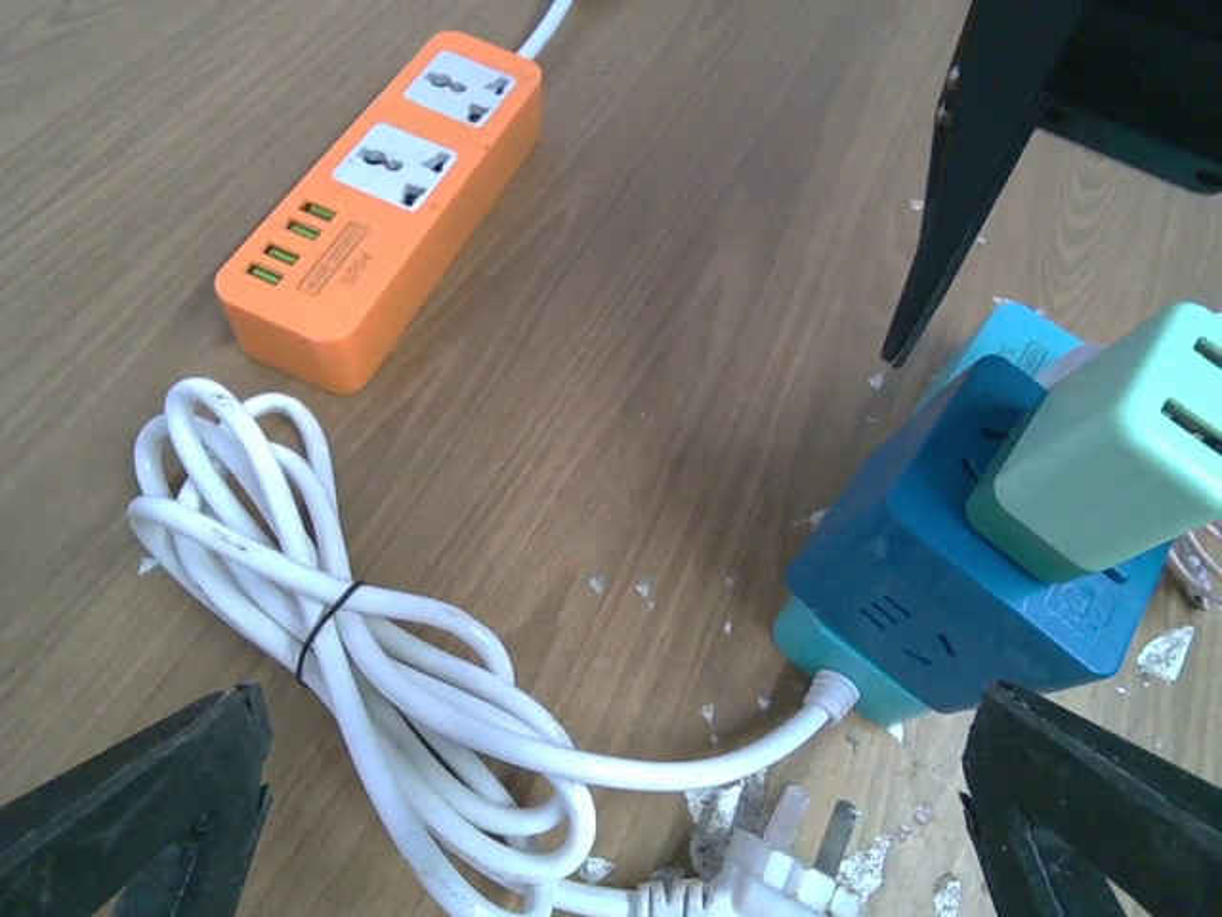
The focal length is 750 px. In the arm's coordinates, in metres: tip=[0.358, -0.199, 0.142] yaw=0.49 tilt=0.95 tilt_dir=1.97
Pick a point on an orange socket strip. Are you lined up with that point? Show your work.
Orange socket strip: at (329, 281)
Going straight down, the gripper lands at: (563, 800)
Gap right in the image ≈ -0.080 m
Gap up in the image ≈ 0.154 m
Image right, in the arm's axes = (cos(yaw), sin(yaw)) = (cos(0.49), sin(0.49)) = (0.882, 0.471)
Image up, in the arm's axes = (-sin(yaw), cos(yaw)) = (-0.471, 0.882)
Move = gap right × image right + gap up × image up = -0.080 × (0.882, 0.471) + 0.154 × (-0.471, 0.882) = (-0.143, 0.098) m
New position = tip + move = (0.358, -0.199) + (-0.143, 0.098) = (0.215, -0.101) m
Length of the move = √((-0.143)² + 0.098²) = 0.173 m
Lined up (within 0.02 m)? 0.173 ≥ 0.02, so no
